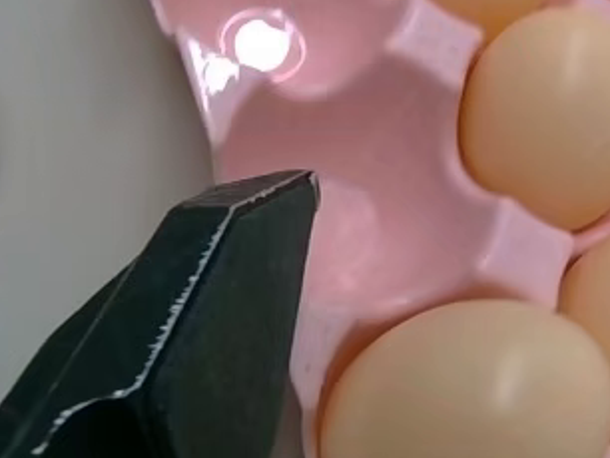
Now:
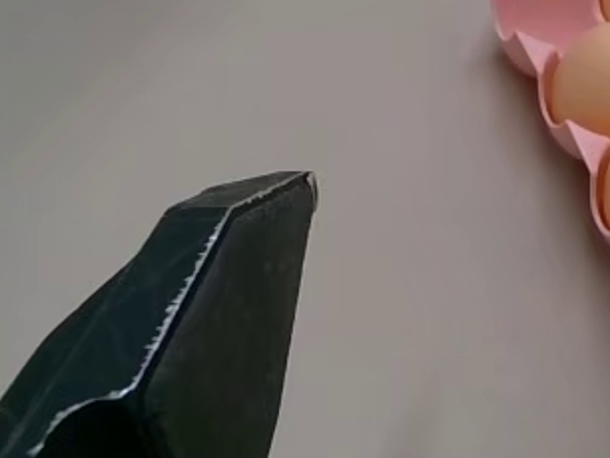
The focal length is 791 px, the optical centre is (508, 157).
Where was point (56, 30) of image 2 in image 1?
out of view
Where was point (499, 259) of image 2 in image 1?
[41, 285]
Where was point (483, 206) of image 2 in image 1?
[24, 172]
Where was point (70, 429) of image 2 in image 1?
on the gripper
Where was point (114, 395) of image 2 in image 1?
on the gripper
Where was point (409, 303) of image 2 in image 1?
out of view
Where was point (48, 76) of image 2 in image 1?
out of view
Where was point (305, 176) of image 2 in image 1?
on the gripper
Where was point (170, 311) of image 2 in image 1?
on the gripper
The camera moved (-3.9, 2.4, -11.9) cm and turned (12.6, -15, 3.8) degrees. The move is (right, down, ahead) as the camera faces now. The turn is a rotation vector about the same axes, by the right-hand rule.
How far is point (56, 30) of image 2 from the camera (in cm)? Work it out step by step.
Same point in image 1: out of view, so can't triangulate
Depth ≈ 27.6 cm
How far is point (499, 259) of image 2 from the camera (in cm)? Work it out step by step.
Same point in image 1: (41, 285)
Lens distortion: small
Without the rotation = (41, 285) rotated by (-12.6, 15, -3.8) degrees = (283, 472)
Shift in x = 283 - 499 = -216 px
Pixels from centre = 283 - 508 = -225 px
Depth = (focal length · move right - pixels from centre · move ahead) / shift = (791 · (-3.9) - (-225) · (-11.9)) / (-216) = (-3084.9 - 2677.5) / (-216) = -5762.4 / (-216) = 26.7 cm
